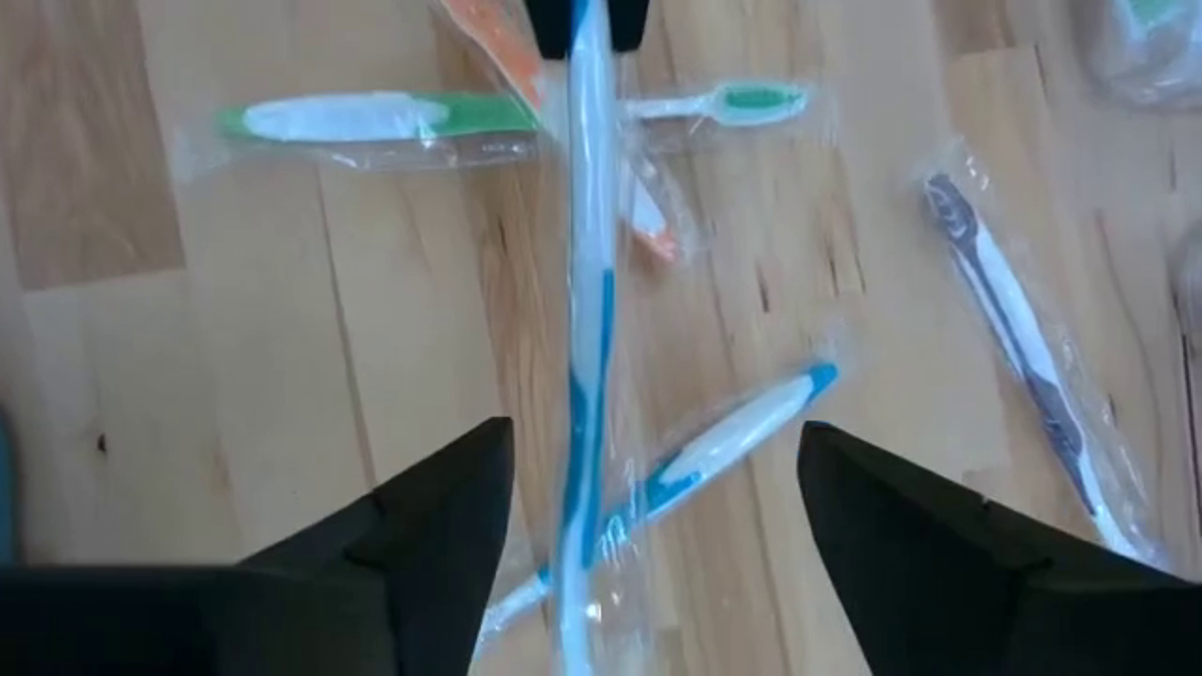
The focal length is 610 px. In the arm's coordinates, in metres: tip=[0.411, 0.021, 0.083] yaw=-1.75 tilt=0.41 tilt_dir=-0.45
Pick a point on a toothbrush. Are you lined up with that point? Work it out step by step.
Toothbrush: at (710, 453)
Going straight down, the gripper lands at: (598, 407)
Error right in the picture ~ 0.037 m
Error up in the picture ~ -0.015 m
Picture right, in the arm's axes = (cos(yaw), sin(yaw)) = (cos(-1.75), sin(-1.75)) = (-0.178, -0.984)
Picture up, in the arm's axes = (-sin(yaw), cos(yaw)) = (0.984, -0.178)
Move = error right * picture right + error up * picture up = 0.037 * (-0.178, -0.984) + (-0.015) * (0.984, -0.178) = (-0.021, -0.034) m
New position = tip + move = (0.411, 0.021) + (-0.021, -0.034) = (0.390, -0.013) m
Distance to move = sqrt((-0.021)**2 + (-0.034)**2) = 0.040 m
Lined up (within 0.02 m)? 0.040 >= 0.02, so no
